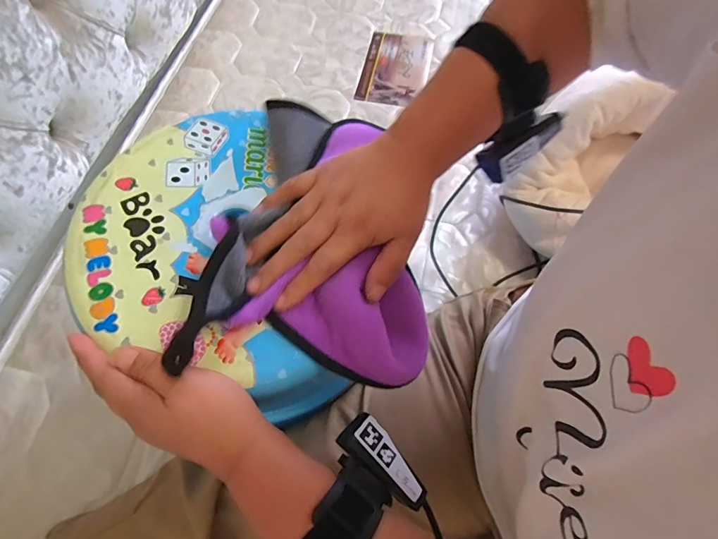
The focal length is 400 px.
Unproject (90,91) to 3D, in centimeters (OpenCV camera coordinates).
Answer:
(-37.1, -24.6, 55.0)

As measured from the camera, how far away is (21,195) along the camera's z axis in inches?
18.83

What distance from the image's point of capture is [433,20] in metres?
0.841

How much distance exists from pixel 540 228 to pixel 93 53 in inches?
25.68

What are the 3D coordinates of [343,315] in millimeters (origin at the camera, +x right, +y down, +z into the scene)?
(-11, 33, 284)

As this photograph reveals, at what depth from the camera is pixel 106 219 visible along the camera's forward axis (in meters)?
0.323

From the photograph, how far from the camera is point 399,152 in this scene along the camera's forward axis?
0.294 m

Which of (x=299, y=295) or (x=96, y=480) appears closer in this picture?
(x=299, y=295)

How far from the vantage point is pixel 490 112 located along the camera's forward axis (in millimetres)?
286

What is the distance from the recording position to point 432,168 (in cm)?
29.6

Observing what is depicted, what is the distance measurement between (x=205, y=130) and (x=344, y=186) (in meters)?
0.162

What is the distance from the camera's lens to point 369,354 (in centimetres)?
28.1

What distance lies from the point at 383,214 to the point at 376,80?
565mm

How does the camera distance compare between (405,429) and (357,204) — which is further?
(405,429)

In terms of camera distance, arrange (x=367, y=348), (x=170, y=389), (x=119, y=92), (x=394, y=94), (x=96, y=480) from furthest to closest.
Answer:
(x=394, y=94)
(x=119, y=92)
(x=96, y=480)
(x=367, y=348)
(x=170, y=389)

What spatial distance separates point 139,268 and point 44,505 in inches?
14.39

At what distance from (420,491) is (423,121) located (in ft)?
0.861

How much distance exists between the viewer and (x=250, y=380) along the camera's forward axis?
281 mm

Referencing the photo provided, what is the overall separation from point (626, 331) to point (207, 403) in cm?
23.8

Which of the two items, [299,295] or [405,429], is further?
[405,429]

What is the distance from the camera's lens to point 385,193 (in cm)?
29.3

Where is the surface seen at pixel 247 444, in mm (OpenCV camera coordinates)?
(-70, 110, 249)

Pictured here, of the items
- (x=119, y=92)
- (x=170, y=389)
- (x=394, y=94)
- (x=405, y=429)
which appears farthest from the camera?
(x=394, y=94)
